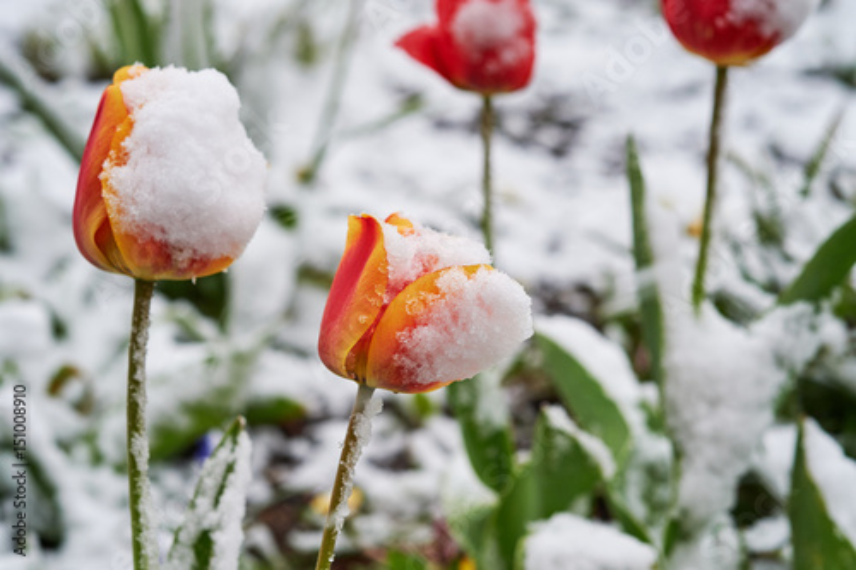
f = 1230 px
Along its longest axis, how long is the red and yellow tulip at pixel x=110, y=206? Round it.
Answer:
I make the red and yellow tulip at pixel x=110, y=206 about 5 centimetres.
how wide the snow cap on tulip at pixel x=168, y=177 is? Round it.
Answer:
The snow cap on tulip at pixel x=168, y=177: about 5 centimetres.
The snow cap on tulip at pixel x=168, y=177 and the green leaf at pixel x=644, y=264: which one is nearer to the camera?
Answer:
The snow cap on tulip is closer.
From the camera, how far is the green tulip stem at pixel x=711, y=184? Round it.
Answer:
I'd say 44 centimetres.
